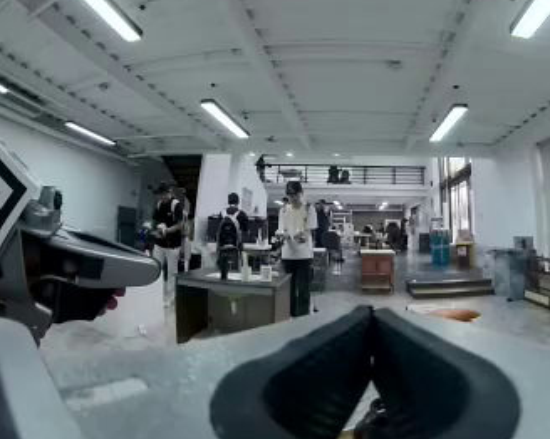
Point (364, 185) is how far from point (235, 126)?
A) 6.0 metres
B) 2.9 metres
B) 2.9 metres
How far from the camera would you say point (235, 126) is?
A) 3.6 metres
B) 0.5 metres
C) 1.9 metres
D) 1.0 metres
A) 3.6 metres
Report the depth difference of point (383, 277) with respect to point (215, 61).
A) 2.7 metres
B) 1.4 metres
B) 1.4 metres
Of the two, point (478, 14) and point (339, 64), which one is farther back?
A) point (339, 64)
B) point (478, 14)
A) point (339, 64)
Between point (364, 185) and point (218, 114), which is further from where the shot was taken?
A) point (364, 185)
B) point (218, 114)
A) point (364, 185)
